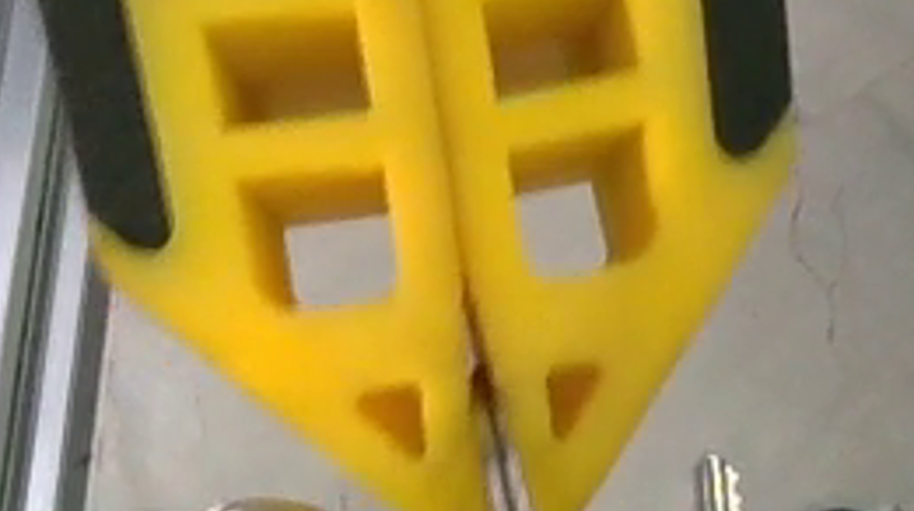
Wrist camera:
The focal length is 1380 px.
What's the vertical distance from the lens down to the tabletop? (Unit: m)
about 0.282 meters
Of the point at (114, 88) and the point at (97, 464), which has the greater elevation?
the point at (114, 88)
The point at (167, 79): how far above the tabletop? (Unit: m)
about 0.198 meters
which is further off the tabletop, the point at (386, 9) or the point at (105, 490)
the point at (386, 9)
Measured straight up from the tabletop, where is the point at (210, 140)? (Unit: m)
about 0.196 meters
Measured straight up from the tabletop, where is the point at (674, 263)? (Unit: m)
about 0.187 meters
